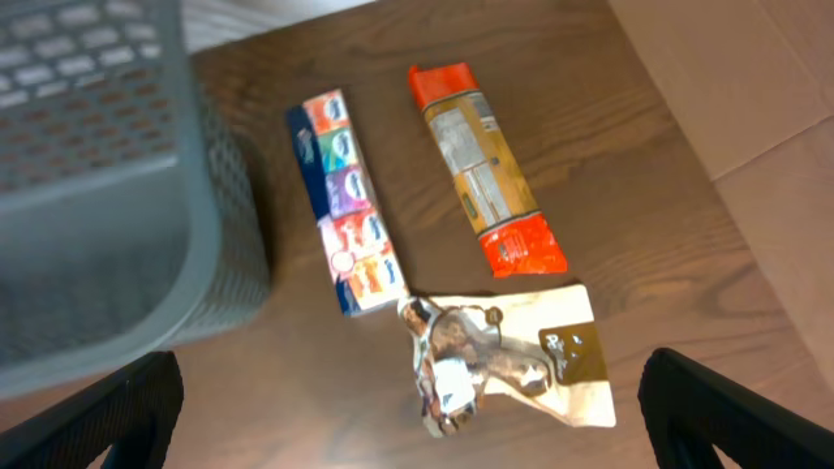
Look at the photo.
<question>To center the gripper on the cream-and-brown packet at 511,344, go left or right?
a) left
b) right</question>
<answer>b)</answer>
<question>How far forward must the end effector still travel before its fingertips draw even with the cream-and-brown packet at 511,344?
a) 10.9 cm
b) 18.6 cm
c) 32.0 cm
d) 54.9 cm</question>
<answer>c)</answer>
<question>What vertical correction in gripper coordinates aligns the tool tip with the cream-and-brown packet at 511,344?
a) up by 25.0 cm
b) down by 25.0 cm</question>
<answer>b)</answer>
